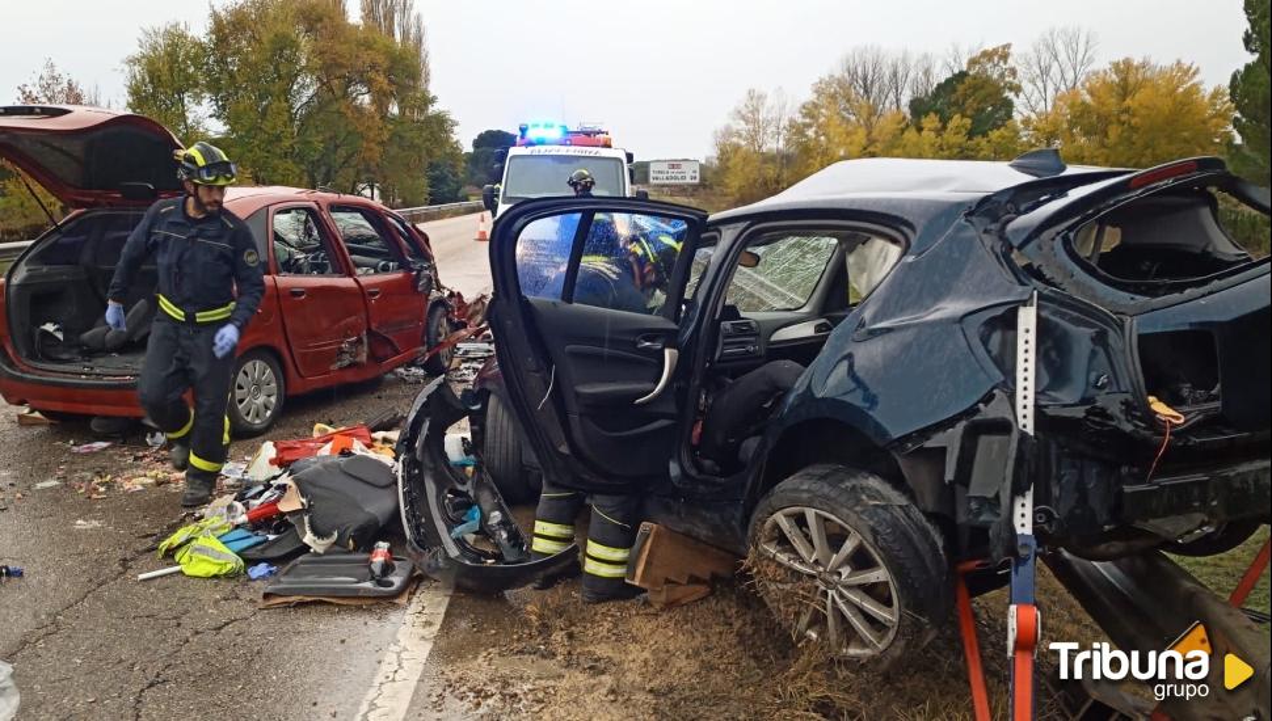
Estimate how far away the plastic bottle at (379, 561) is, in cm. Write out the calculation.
Endpoints: (381, 541), (379, 580)
True size ≈ 17.3 cm
Apparent size = √((381 - 379)² + (580 - 541)²) = 39 px
Focal length ≈ 890 px
Depth = focal length · true size / apparent size = 890 · 17.3 / 39 = 394.8 cm
